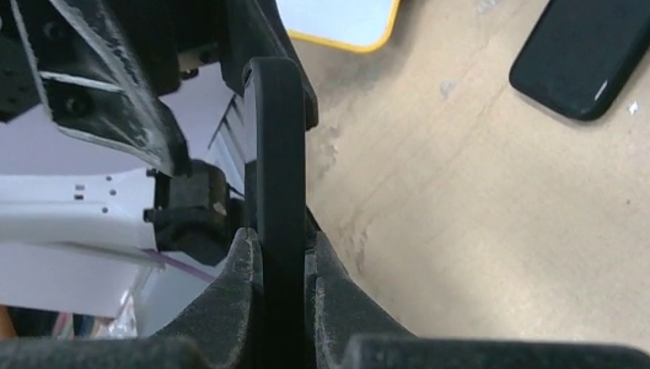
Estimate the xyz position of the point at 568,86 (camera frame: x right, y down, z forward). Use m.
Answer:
(0.147, -0.059, 0.333)

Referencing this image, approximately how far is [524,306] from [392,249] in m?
0.13

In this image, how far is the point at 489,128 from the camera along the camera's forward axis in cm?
38.9

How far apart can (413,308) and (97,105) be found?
0.28 meters

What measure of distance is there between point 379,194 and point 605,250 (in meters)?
0.20

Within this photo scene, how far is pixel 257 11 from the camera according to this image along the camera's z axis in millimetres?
197

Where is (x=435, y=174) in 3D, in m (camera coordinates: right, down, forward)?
(0.085, -0.008, 0.423)

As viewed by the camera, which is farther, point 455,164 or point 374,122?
point 374,122

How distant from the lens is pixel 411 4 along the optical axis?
502 mm

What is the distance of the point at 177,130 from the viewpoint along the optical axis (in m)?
0.17

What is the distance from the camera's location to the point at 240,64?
21.7cm

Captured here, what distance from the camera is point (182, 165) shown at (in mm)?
172

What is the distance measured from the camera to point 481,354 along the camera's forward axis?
0.114ft

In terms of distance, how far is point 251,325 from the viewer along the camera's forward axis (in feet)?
0.28

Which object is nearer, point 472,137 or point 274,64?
point 274,64

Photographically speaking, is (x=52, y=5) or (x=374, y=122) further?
(x=374, y=122)

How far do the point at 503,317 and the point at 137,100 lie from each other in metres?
0.27

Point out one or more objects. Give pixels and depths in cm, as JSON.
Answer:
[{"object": "black phone case", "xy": [279, 130], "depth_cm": 12.3}]
